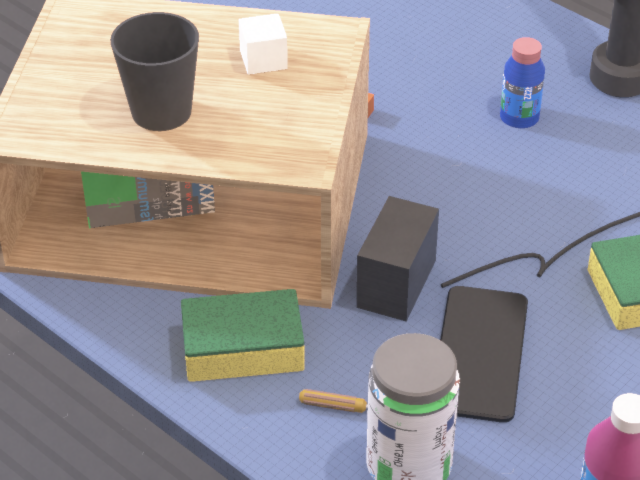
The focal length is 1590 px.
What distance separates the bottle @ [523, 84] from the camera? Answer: around 1.69 metres
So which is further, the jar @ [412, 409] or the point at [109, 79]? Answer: the point at [109, 79]
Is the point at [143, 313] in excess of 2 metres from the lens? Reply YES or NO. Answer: NO
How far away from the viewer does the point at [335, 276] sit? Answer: around 1.55 metres
